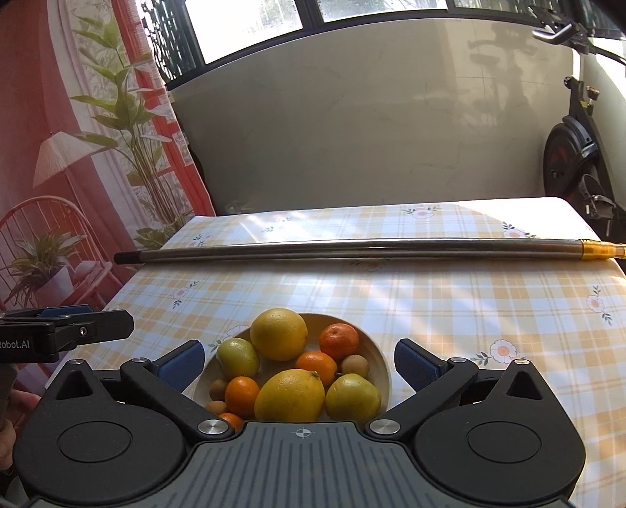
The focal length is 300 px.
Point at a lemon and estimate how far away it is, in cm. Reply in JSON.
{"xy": [279, 332], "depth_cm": 30.5}
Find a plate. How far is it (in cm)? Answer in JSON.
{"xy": [379, 376], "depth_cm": 26.3}
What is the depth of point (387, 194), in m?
1.544
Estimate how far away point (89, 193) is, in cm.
74.6
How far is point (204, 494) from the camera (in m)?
0.037
